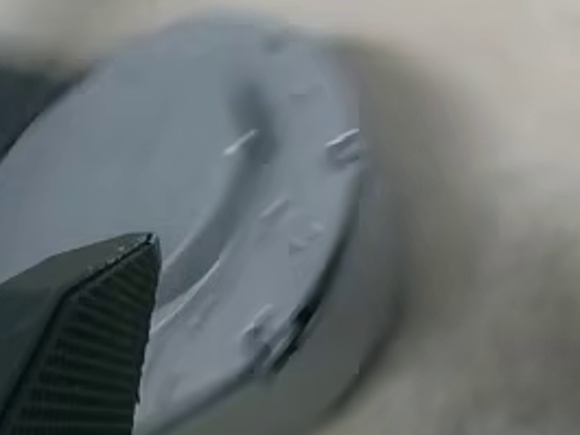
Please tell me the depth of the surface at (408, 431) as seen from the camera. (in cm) 15.3 cm.
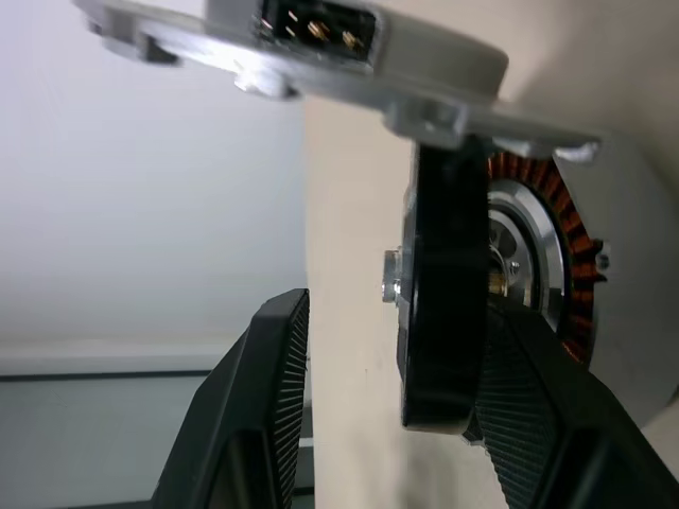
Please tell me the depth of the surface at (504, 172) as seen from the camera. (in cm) 11.4 cm.
